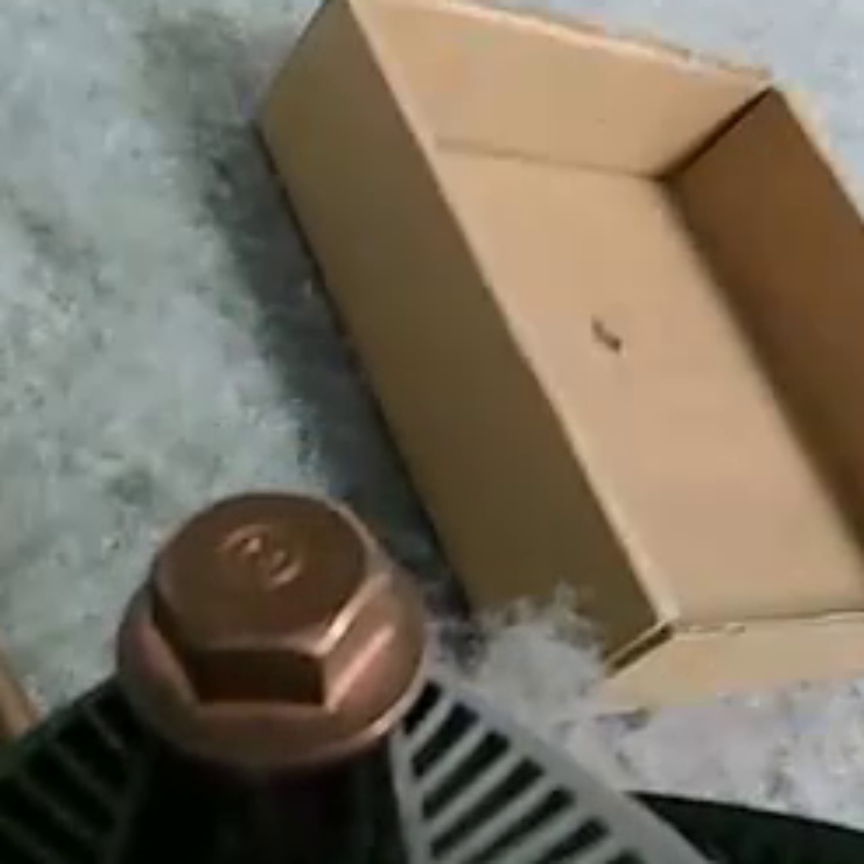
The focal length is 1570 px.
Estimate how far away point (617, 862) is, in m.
0.094
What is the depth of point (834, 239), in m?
0.399
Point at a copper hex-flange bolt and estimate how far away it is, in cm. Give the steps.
Location: (274, 627)
Endpoints: (155, 567), (404, 709)
Apparent span = √((404 - 155)² + (709 - 567)²) = 287 px
Real span ≈ 2.0 cm
Depth = focal length × real span / apparent span = 1570 × 2.0 / 287 = 10.9 cm
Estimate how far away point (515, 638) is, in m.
0.280
